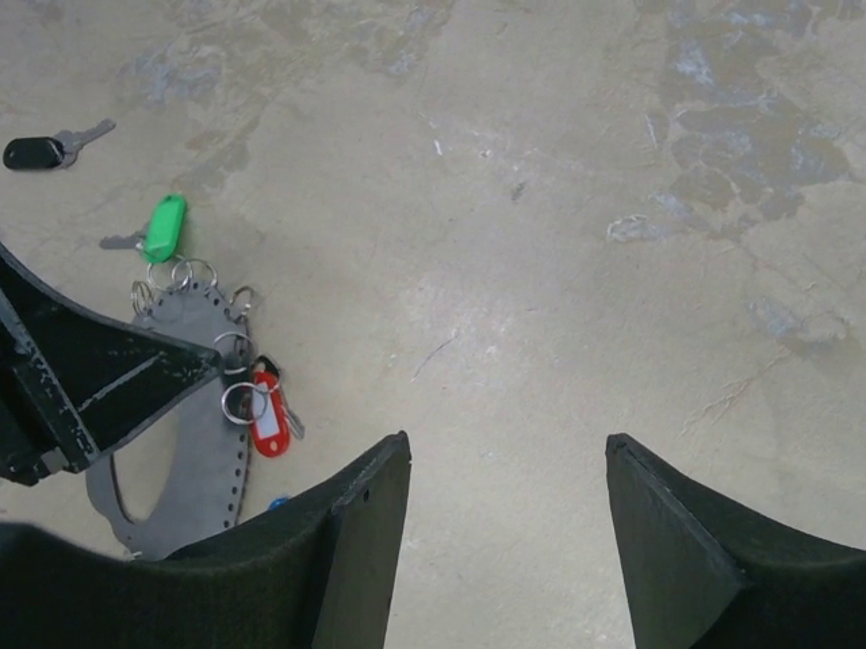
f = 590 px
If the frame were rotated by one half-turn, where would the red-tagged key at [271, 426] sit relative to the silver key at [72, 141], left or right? left
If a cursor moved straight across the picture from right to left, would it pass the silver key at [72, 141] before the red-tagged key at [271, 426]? no
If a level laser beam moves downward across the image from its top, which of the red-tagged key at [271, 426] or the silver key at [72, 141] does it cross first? the silver key
